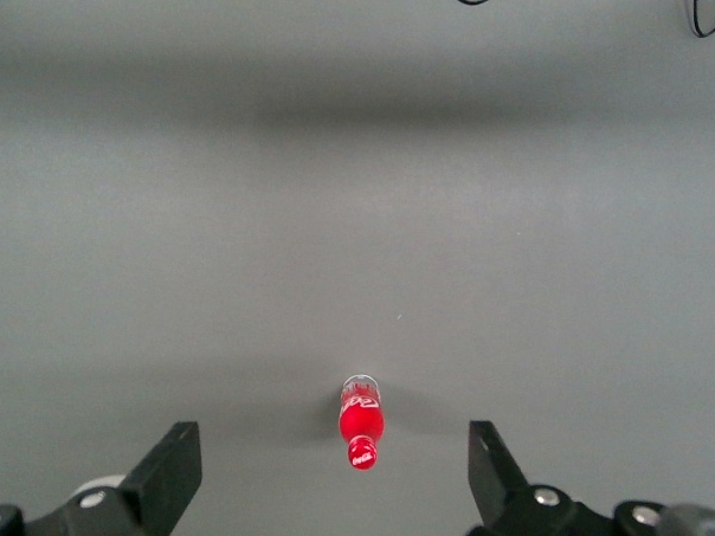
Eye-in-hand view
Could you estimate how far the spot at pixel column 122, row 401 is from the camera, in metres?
Roughly 0.64 metres from the viewpoint.
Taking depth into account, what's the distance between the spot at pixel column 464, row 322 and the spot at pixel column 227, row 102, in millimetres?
It's about 421 millimetres.
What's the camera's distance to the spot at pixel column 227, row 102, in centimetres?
Depth: 61 centimetres.
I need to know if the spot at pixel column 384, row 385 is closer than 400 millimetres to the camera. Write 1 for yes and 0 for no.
0
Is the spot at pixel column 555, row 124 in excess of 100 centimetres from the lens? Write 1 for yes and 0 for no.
0
